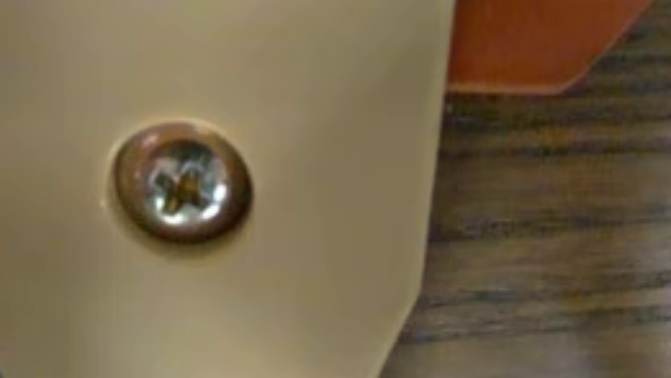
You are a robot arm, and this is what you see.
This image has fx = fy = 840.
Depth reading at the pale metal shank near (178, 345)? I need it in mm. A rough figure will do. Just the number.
62
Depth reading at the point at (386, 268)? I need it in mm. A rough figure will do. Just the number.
61
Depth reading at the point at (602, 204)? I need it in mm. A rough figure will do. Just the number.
74
